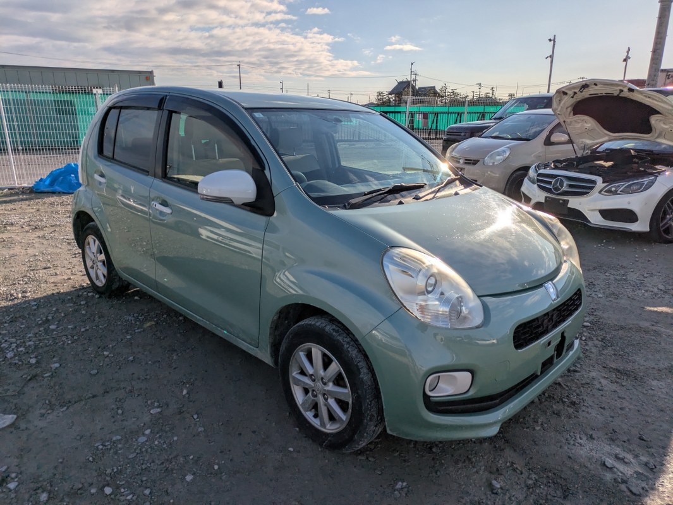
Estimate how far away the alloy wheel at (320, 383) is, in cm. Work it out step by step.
Endpoints: (299, 346), (341, 430)
Physical size ≈ 41.0 cm
Size in the image = √((341 - 299)² + (430 - 346)²) = 94 px
Focal length ≈ 490 px
Distance = focal length × physical size / size in the image = 490 × 41.0 / 94 = 213.7 cm
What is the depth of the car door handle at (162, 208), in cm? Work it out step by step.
Endpoints: (150, 204), (172, 211)
Physical size ≈ 12.6 cm
Size in the image = √((172 - 150)² + (211 - 204)²) = 23 px
Distance = focal length × physical size / size in the image = 490 × 12.6 / 23 = 268.4 cm
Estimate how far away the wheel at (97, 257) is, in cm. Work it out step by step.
Endpoints: (90, 234), (100, 287)
Physical size ≈ 41.2 cm
Size in the image = √((100 - 90)² + (287 - 234)²) = 54 px
Distance = focal length × physical size / size in the image = 490 × 41.2 / 54 = 373.9 cm
